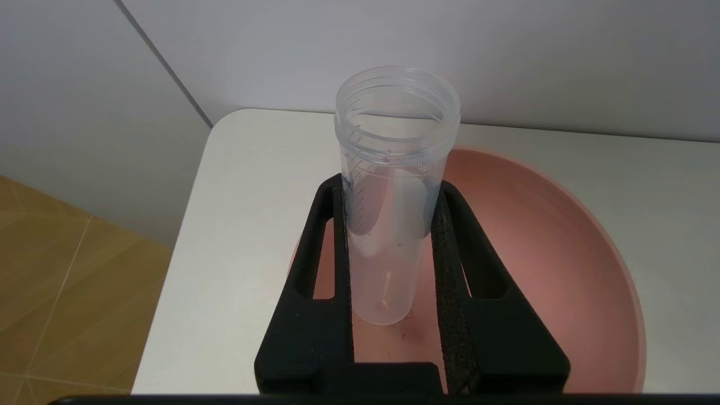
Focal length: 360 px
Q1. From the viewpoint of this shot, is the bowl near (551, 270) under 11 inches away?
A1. yes

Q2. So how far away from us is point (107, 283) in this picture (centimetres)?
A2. 101.2 centimetres

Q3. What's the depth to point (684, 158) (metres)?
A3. 0.253 metres

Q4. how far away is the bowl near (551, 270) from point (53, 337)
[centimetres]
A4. 125.3 centimetres

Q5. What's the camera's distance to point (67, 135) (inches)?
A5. 14.1 inches

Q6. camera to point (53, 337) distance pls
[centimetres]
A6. 97.1 centimetres

